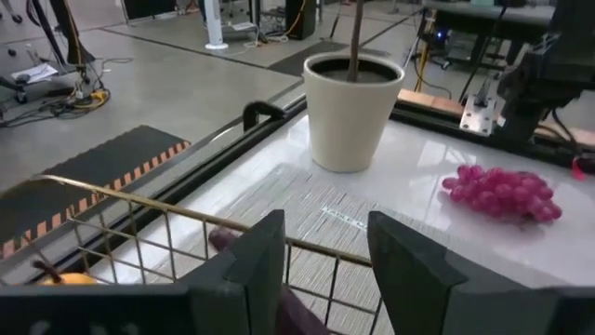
Operator: Depth reading at the spot at pixel column 388, row 18, in metres?
Robot: 4.85 m
Operator: The spot at pixel column 155, row 299 — depth, in metres?
Robot: 0.04 m
Operator: In this picture, how far from the camera is the spot at pixel column 90, row 140, in metres?
Robot: 1.98 m
Operator: How far apart are the spot at pixel column 400, row 196 and the spot at pixel column 138, row 19 in real space, point to point, in metres?
Robot: 5.34 m
Operator: How far are the spot at pixel column 153, row 28 and the spot at pixel column 90, row 140 from each other, in metres?
Robot: 3.05 m
Operator: For this image, determine the depth of the spot at pixel column 153, row 28. Report lengths in metres.
Robot: 4.30 m
Operator: Give the 3D distance separating the spot at pixel column 40, row 129 and the spot at pixel column 388, row 18. Report lengths in metres.
Robot: 4.79 m
Operator: Compute the depth of the spot at pixel column 40, row 129 in camera coordinates. Report lengths in metres.
Robot: 2.06 m
